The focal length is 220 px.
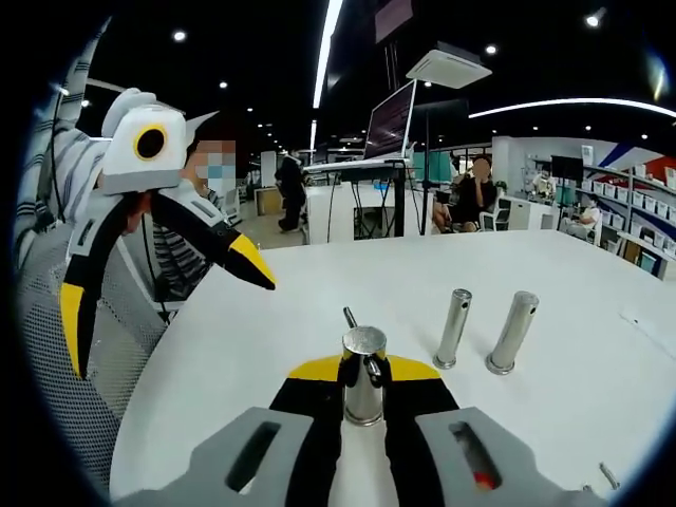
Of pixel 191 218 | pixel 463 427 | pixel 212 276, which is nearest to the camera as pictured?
pixel 463 427

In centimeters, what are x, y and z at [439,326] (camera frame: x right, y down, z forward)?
(8.3, 6.5, 19.6)

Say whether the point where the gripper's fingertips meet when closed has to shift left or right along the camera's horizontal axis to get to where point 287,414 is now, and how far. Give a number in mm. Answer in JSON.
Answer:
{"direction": "left", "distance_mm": 24}

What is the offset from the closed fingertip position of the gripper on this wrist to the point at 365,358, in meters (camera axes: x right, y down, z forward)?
(0.002, -0.019, -0.036)

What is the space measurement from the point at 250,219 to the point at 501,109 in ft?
20.16

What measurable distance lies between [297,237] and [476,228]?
2.56 m

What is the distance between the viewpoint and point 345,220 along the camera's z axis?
1896 mm

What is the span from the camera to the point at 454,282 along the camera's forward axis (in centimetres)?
28.1

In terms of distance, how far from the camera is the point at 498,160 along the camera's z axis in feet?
14.75

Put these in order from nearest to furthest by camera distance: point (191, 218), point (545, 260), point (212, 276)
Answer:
1. point (191, 218)
2. point (212, 276)
3. point (545, 260)

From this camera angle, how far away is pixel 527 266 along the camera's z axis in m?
0.32

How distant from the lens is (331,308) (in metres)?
0.23

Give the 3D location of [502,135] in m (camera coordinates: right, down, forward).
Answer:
(3.900, -3.210, 4.218)

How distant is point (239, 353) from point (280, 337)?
42 mm

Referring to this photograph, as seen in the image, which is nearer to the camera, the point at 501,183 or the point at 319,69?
the point at 319,69

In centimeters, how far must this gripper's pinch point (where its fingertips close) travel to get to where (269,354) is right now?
8.5

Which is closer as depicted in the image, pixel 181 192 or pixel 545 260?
pixel 181 192

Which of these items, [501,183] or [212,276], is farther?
[501,183]

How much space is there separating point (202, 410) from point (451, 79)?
3.94 metres

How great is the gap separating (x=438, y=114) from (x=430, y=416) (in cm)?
201.1

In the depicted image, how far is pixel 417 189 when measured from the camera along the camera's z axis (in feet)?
6.33

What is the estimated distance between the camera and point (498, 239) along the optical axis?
496 millimetres

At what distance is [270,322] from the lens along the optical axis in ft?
0.68

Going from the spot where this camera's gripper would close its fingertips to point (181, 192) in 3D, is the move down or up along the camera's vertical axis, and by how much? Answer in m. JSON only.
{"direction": "up", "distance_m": 0.118}

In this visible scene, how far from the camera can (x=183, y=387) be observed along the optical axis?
0.11 metres

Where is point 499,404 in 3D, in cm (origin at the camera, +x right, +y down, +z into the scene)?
(10.0, 9.9, 10.4)

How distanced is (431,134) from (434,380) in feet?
6.29
